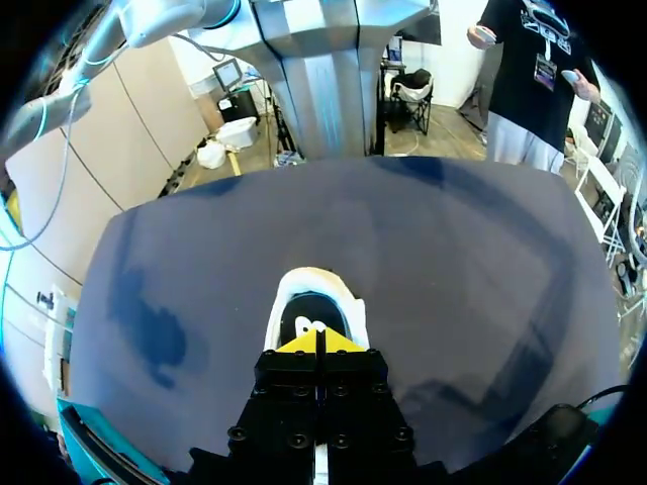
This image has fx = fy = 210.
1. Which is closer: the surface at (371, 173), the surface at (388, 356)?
surface at (388, 356)
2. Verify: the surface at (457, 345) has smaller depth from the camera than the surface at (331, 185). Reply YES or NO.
YES.
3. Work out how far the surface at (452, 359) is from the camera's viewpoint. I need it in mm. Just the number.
196
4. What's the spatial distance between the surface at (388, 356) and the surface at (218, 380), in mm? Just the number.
223
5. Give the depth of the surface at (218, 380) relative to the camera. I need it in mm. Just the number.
223
